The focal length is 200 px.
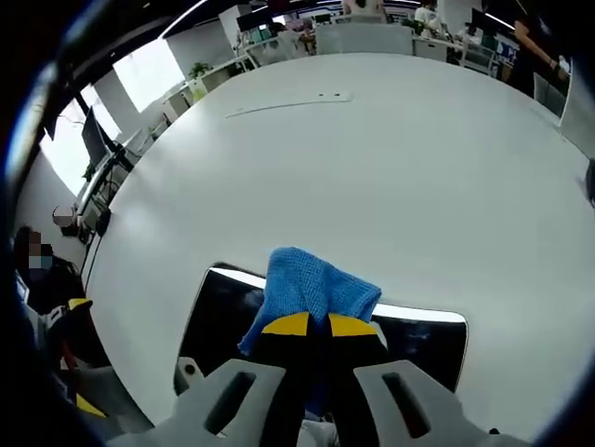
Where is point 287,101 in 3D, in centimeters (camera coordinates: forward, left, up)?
(35.6, 4.4, 26.8)

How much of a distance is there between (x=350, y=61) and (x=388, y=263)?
71.5cm

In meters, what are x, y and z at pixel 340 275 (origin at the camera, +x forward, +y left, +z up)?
(0.122, -0.021, -0.031)

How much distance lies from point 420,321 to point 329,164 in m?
0.183

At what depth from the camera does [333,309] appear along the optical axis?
112mm

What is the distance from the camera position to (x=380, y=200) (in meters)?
0.175

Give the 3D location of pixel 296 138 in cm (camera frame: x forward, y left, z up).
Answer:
(26.3, 1.7, 12.8)

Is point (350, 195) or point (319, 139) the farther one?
point (319, 139)

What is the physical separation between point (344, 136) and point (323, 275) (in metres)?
0.199

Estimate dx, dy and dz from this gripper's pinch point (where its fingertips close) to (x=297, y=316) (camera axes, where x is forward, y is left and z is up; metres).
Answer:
(-0.026, 0.017, 0.005)

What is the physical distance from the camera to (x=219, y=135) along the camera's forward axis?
34.5cm

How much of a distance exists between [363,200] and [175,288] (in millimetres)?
225

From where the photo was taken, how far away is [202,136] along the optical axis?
378mm

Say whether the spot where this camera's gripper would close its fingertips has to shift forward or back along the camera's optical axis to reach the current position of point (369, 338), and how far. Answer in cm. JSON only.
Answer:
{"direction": "back", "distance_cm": 4.7}

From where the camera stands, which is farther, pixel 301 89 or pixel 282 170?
pixel 301 89

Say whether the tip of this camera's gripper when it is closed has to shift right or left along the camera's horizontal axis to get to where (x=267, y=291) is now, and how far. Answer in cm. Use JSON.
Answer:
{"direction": "left", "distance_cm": 3.8}

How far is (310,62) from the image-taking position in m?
0.582

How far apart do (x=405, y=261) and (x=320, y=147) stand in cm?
17.3

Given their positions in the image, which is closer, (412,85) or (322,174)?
(322,174)

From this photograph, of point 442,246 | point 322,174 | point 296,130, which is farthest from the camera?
point 296,130

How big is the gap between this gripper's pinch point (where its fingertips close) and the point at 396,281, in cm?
5.8

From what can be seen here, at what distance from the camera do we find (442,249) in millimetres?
136

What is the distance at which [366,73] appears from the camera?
0.395m

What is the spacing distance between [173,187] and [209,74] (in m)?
4.045

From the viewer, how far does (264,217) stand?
19.7cm

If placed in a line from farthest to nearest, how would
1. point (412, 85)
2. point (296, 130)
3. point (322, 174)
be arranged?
1. point (412, 85)
2. point (296, 130)
3. point (322, 174)

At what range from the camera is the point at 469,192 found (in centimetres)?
15.5
